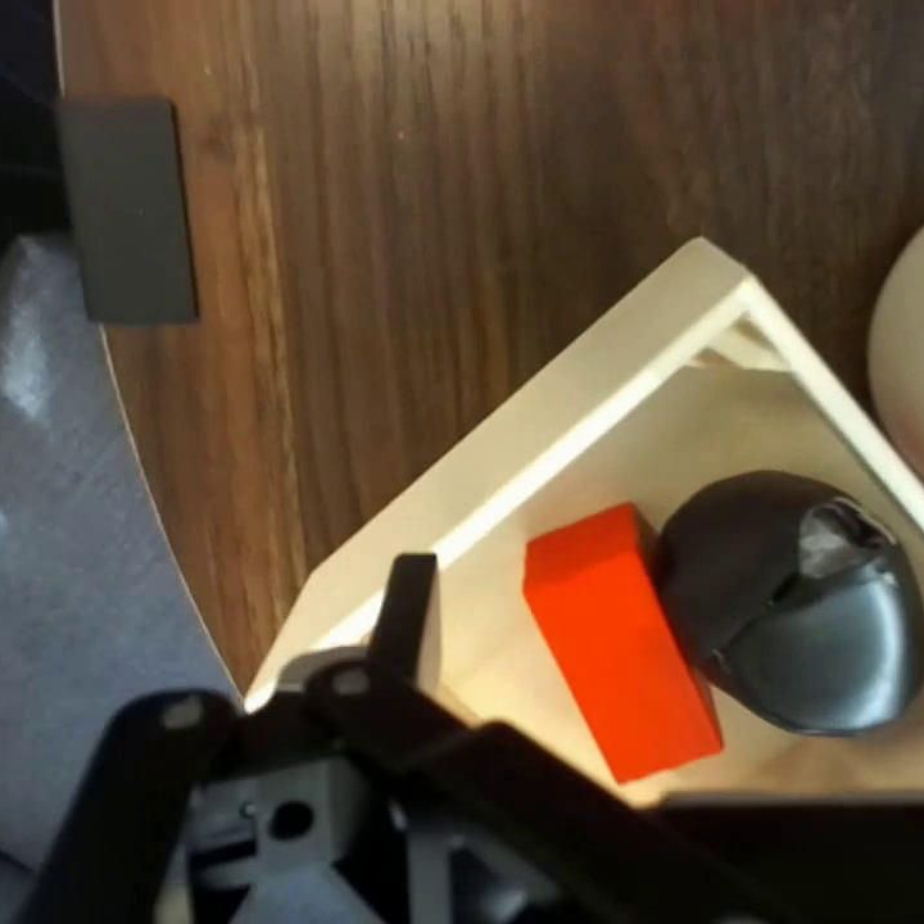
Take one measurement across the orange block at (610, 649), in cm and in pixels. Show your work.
Actual size ~ 2.7 cm
Opposite edges: (559, 668), (671, 628)
Apparent size = sqrt((671 - 559)**2 + (668 - 628)**2) = 119 px
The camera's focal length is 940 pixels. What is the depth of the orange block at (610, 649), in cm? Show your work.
Distance from the camera = focal length * actual size / apparent size = 940 * 2.7 / 119 = 21.3 cm
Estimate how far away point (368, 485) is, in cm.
23.9
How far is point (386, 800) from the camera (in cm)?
10.0
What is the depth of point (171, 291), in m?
0.224
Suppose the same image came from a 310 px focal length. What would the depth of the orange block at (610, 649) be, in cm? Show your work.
Distance from the camera = focal length * actual size / apparent size = 310 * 2.7 / 119 = 7.0 cm
